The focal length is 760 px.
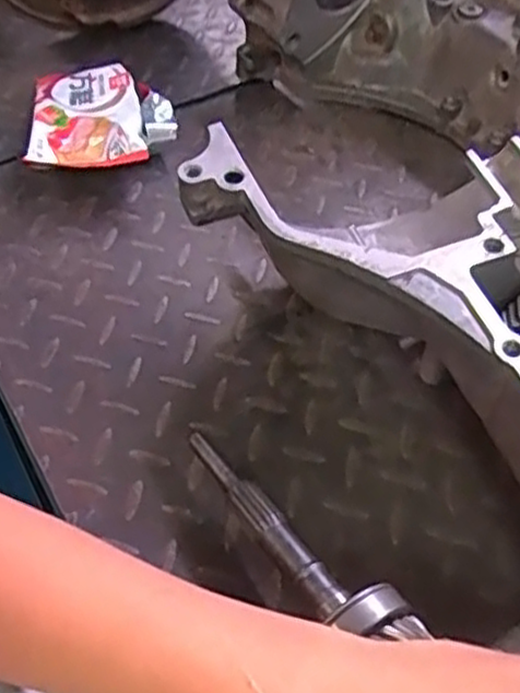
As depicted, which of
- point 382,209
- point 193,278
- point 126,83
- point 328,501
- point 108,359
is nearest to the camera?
point 328,501

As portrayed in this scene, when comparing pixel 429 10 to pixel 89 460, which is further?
pixel 429 10

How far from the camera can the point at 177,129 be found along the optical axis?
1.948 ft

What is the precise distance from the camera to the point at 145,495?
0.404 m

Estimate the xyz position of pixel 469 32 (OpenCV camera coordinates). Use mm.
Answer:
(158, -237, 594)

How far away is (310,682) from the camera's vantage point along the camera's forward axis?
244 mm

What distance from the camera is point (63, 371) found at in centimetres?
45.7

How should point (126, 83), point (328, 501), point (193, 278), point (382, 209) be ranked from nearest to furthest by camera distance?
1. point (328, 501)
2. point (193, 278)
3. point (382, 209)
4. point (126, 83)

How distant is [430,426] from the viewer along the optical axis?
0.442m

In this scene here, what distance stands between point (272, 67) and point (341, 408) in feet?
1.077

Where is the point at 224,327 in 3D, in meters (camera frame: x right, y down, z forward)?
(-0.023, -0.012, 0.487)

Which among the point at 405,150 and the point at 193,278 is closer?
the point at 193,278

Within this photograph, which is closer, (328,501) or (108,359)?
(328,501)

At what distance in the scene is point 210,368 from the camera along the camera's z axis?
461 mm

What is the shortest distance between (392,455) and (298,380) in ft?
0.234

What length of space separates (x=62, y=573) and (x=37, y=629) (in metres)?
0.023

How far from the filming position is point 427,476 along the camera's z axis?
1.387 ft

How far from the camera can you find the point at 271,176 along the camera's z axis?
1.914 ft

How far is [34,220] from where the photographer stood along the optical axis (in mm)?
543

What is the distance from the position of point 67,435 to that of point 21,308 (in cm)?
10.8

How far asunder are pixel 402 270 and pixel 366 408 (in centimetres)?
11.5

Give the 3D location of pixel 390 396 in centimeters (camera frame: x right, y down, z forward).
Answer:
(7.7, 3.0, 45.6)

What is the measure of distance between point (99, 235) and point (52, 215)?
0.044 m
